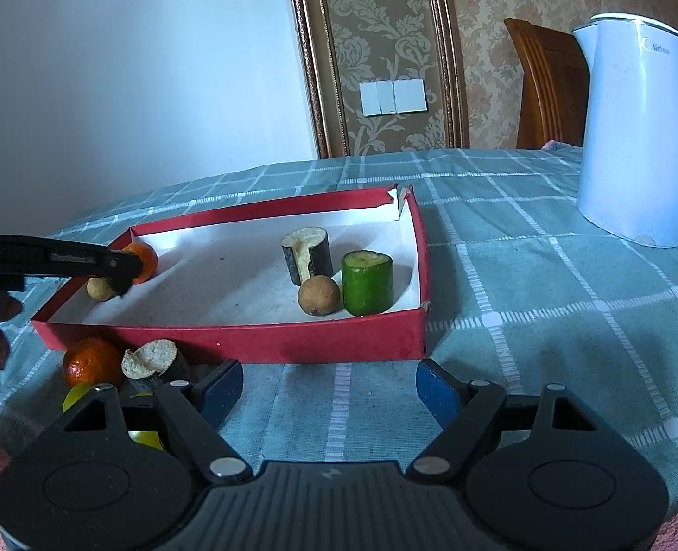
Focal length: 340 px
Depth to the point at (66, 335), please. 20.4 centimetres.
What's the depth of the point at (97, 365) in this frame? 16.9 centimetres.
Estimate how far the point at (133, 124) lies from the point at (97, 365) in the physical scene. 91.1 centimetres.
Please verify whether the lens is less than 40 centimetres from the point at (548, 34). No.
Give the depth of the point at (133, 124) relative to the camera. 79.8 centimetres.
Quick one: depth of the point at (294, 256)? 24.9 centimetres.
